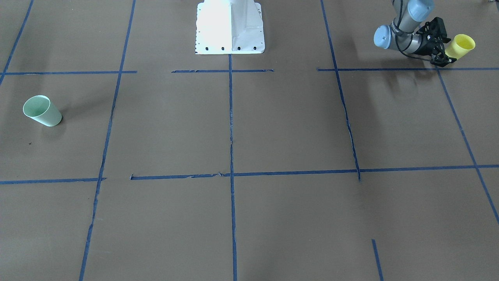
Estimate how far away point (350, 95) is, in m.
0.975
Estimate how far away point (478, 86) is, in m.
1.018
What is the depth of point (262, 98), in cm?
95.5
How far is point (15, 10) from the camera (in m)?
1.066
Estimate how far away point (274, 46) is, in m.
1.058
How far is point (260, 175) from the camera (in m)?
0.840
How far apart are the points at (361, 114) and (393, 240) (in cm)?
42.0
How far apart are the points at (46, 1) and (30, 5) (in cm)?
5.8
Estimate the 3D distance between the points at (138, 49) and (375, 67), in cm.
90.5
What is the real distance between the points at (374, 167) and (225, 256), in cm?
53.7
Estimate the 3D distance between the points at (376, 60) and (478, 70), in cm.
40.8
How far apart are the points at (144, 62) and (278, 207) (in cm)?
70.9
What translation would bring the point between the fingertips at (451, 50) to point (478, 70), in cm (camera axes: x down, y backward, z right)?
6.7, -3.5, 13.3
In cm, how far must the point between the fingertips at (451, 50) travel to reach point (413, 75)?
17.2
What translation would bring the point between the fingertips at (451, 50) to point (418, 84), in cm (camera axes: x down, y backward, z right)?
13.1, 1.4, -13.4
